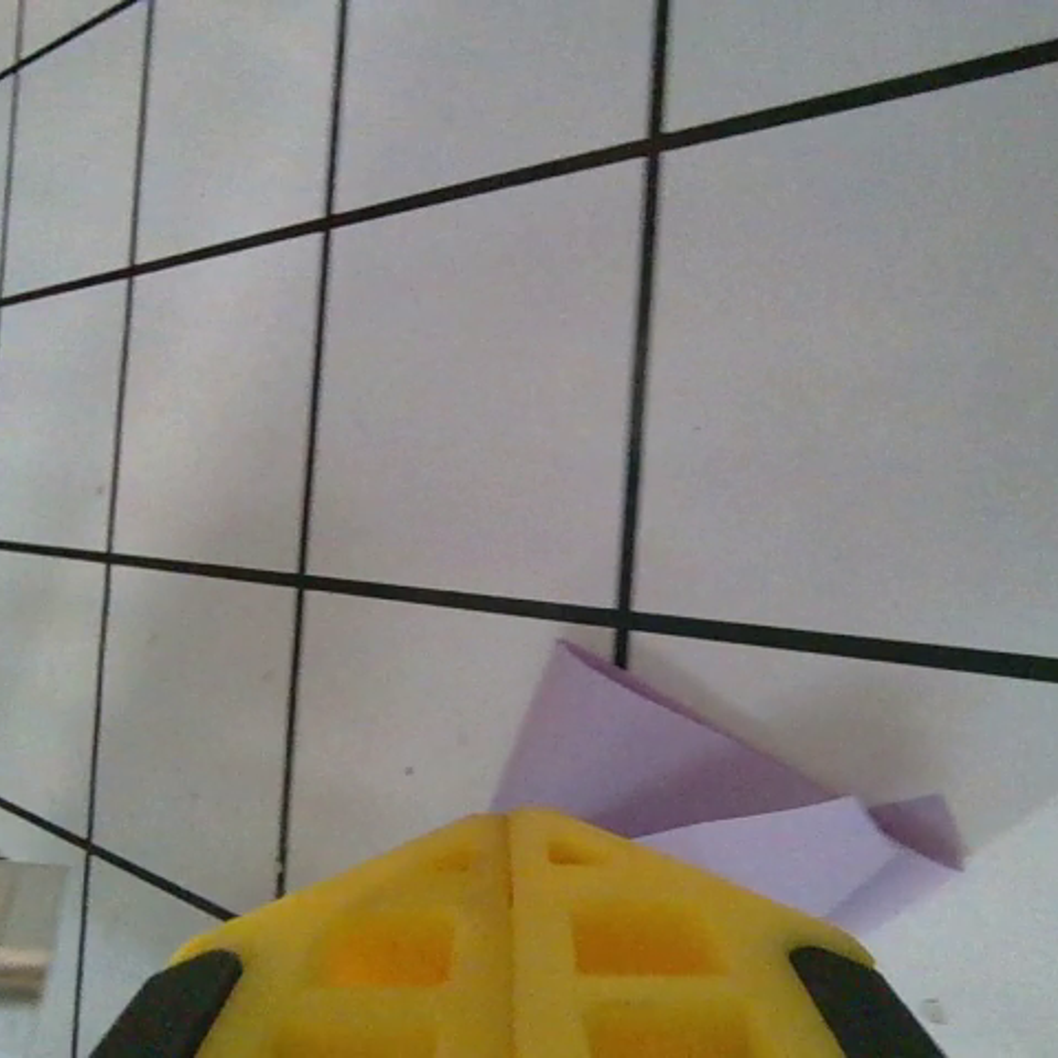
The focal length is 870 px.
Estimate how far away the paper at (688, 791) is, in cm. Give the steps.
True span ≈ 8.4 cm
Opposite edges: (523, 723), (930, 891)
Span in the image = √((930 - 523)² + (891 - 723)²) = 440 px
Distance from the camera = focal length × true span / span in the image = 870 × 8.4 / 440 = 16.6 cm
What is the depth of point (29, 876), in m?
0.172
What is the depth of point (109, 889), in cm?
29.0
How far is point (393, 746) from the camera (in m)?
0.218
